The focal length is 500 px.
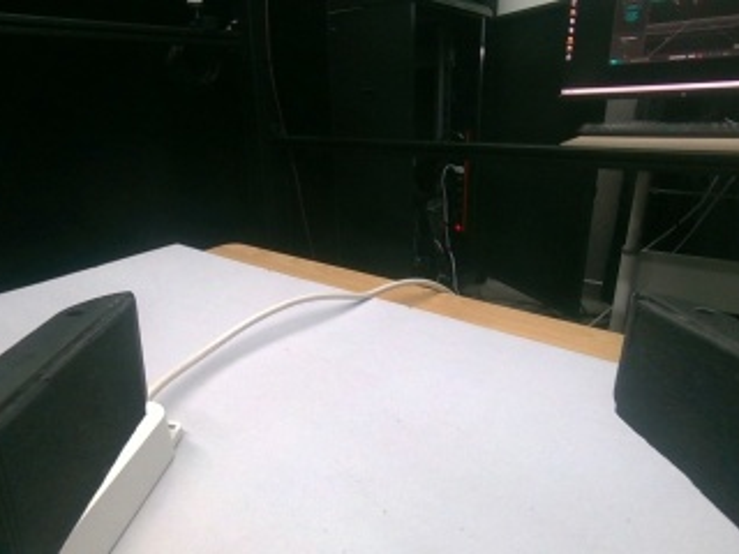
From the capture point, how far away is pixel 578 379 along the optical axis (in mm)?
386

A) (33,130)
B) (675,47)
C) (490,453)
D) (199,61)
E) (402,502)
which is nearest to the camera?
(402,502)

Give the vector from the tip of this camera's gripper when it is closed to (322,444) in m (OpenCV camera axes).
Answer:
(-0.029, 0.097, 0.197)

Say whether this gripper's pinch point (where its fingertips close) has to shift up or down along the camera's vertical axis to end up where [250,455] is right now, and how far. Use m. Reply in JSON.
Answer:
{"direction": "down", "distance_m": 0.102}

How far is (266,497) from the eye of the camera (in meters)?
0.266

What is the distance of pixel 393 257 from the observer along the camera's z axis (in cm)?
183.0

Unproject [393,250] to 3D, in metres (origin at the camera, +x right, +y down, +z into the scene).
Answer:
(0.082, -0.095, 1.822)

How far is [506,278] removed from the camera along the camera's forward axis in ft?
7.315

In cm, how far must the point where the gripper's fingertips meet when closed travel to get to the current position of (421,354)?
31.6

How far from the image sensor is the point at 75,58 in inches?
35.28

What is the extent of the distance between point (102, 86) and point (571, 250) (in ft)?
5.537

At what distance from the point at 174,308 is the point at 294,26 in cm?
123.6

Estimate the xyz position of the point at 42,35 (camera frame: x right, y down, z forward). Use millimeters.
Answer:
(-571, -422, 822)

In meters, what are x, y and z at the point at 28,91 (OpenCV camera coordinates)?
(-0.608, -0.333, 0.840)

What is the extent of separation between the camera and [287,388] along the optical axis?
0.370 meters

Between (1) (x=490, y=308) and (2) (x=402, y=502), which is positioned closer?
(2) (x=402, y=502)

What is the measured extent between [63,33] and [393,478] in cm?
95.8

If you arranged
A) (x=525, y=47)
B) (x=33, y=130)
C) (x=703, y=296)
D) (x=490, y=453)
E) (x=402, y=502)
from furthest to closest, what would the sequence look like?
(x=525, y=47) → (x=703, y=296) → (x=33, y=130) → (x=490, y=453) → (x=402, y=502)

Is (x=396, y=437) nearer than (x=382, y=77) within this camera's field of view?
Yes

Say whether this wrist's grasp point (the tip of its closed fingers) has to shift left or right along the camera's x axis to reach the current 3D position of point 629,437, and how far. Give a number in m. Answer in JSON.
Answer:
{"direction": "right", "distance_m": 0.161}

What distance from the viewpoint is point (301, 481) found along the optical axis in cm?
27.9

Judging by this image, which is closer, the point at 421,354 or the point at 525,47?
the point at 421,354

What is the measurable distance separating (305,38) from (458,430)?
146.4cm

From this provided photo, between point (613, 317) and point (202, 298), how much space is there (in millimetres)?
1537

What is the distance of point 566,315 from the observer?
2.007 m

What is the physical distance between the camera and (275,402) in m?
0.352

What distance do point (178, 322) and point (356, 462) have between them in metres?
0.263
